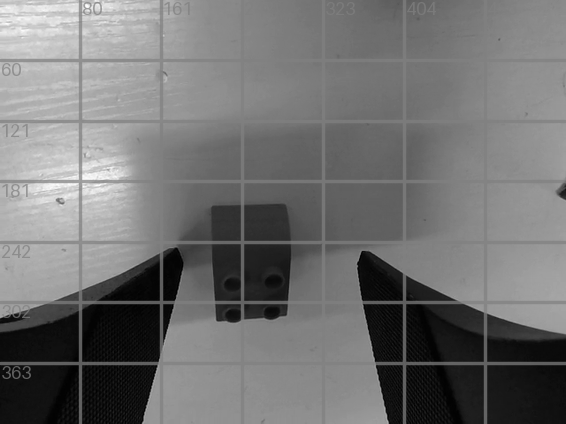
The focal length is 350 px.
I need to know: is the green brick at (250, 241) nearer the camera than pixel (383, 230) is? Yes
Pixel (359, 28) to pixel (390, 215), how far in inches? Approximately 3.2 inches.
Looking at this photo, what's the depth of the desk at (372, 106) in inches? Somewhere near 5.3 inches.
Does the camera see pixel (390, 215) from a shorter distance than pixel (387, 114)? No
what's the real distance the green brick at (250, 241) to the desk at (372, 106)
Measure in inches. Somewhere around 2.8 inches.
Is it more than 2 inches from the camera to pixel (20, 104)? Yes
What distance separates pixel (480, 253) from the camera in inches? 7.2 inches.
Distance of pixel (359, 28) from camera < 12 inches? Yes
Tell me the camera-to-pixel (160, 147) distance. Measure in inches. I'd estimate 5.1 inches.
